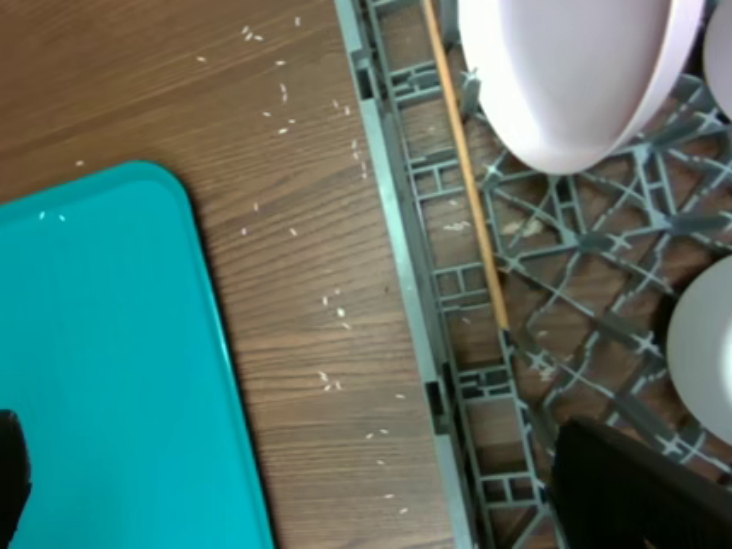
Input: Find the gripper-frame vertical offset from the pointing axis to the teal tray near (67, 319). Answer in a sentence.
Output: The up/down move of the end effector in its own frame that lines it up with the teal tray near (67, 319) is 19.4 cm down.
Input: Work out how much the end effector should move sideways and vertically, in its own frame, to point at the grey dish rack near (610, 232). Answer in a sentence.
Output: In the gripper's own frame, pointing the fingers straight at the grey dish rack near (610, 232) calls for a shift of 20.4 cm to the right and 7.1 cm down.
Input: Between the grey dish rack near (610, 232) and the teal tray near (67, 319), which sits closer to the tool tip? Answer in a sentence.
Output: Between the grey dish rack and the teal tray, the closer to the fingers is the grey dish rack.
